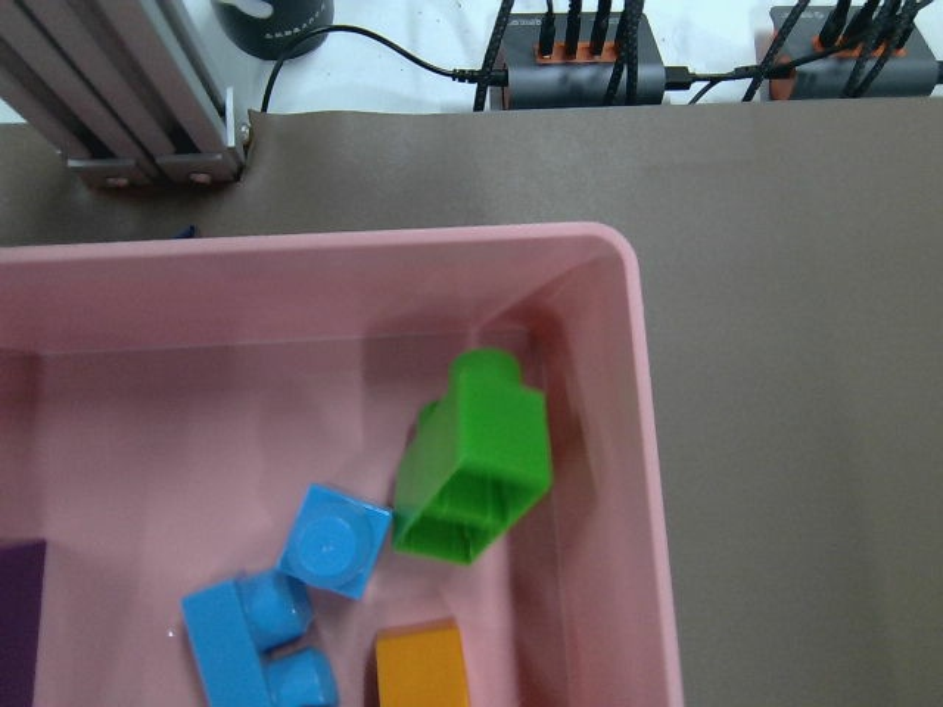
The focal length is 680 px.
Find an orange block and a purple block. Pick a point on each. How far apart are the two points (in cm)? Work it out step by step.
Orange block: at (420, 663), depth ≈ 23.9 cm
Purple block: at (21, 558), depth ≈ 25.2 cm
Offset across the image ≈ 15.3 cm
Depth offset = 25.2 - 23.9 = 1.3 cm
Distance = √(offset across the image² + depth offset²) = √(15.3² + 1.3²) = 15.4 cm
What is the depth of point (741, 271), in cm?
31.2
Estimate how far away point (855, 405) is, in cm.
30.4
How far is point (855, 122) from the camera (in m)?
0.329
